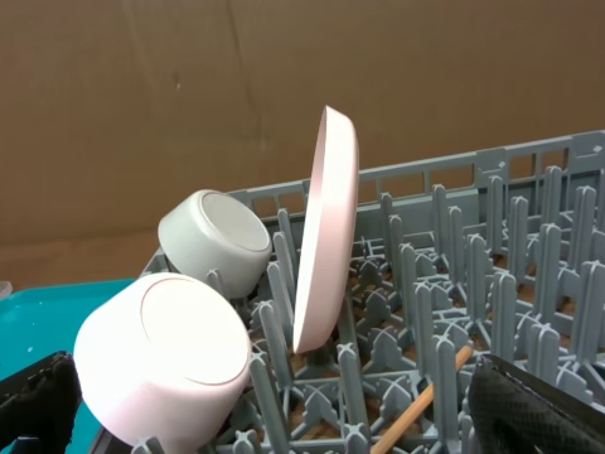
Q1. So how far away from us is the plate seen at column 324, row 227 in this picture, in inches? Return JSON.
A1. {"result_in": 9}

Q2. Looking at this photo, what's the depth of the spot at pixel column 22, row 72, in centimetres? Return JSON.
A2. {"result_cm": 60}

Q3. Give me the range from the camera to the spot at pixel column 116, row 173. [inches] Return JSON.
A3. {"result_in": 26}

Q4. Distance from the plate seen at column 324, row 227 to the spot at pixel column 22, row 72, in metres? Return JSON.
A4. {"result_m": 0.63}

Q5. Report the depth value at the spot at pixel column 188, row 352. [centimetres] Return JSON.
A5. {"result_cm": 24}

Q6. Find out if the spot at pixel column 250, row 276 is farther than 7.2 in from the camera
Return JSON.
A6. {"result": true}

